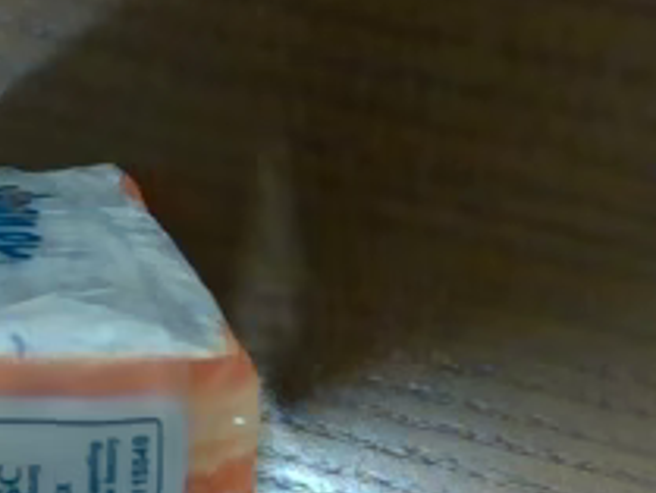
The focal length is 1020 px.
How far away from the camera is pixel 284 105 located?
0.350 feet

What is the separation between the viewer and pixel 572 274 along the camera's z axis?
113mm

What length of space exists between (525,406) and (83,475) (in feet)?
0.210

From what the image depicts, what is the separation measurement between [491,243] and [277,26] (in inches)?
1.21

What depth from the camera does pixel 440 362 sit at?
0.376 ft

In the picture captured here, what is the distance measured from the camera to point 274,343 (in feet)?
0.372

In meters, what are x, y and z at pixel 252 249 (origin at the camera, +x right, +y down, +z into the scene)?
(-0.008, 0.000, 0.110)

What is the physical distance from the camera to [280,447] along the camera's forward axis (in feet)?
0.383

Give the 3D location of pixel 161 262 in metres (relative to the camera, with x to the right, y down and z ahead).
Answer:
(-0.013, 0.001, 0.080)

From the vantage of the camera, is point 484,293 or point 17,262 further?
point 484,293

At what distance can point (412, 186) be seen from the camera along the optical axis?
4.31 inches

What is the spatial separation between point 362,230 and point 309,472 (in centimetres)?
2.9

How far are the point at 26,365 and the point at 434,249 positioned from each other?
0.058 m

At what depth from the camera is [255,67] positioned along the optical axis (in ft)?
0.346

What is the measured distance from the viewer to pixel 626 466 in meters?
0.119

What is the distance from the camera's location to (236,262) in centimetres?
11.1

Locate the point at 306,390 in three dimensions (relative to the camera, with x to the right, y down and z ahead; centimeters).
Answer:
(-0.3, 1.6, 11.5)

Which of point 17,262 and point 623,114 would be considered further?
point 623,114
